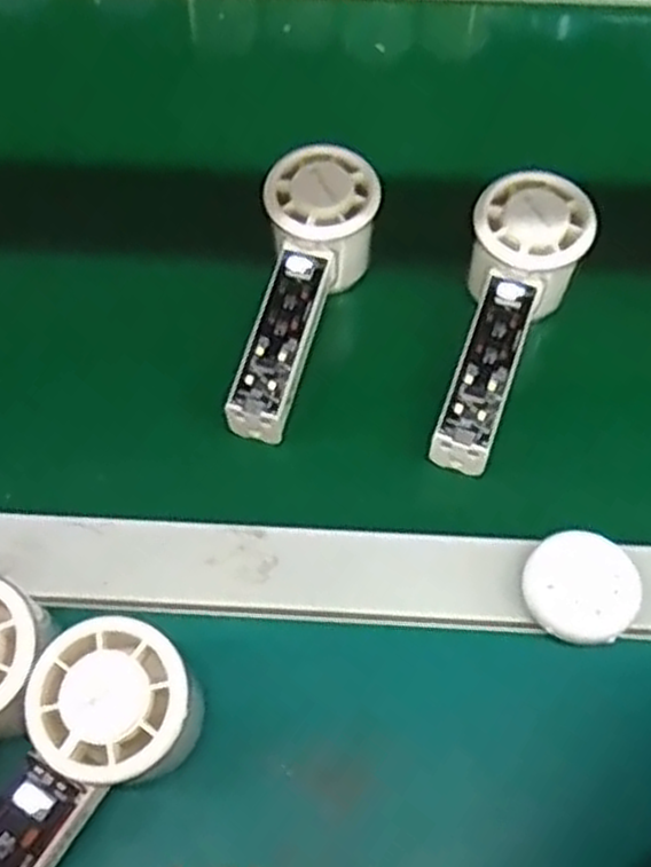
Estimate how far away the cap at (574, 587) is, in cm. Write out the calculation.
Edges: (520, 587), (642, 587)
Actual size ≈ 5.3 cm
Size in the image = 642 − 520 = 122 px
Focal length ≈ 880 px
Distance = focal length × actual size ÷ size in the image = 880 × 5.3 ÷ 122 = 38.2 cm
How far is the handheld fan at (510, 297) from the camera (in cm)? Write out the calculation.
Edges: (567, 179), (431, 463)
Actual size ≈ 15.5 cm
Size in the image = √((567 − 431)² + (463 − 179)²) = 315 px
Distance = focal length × actual size ÷ size in the image = 880 × 15.5 ÷ 315 = 43.3 cm
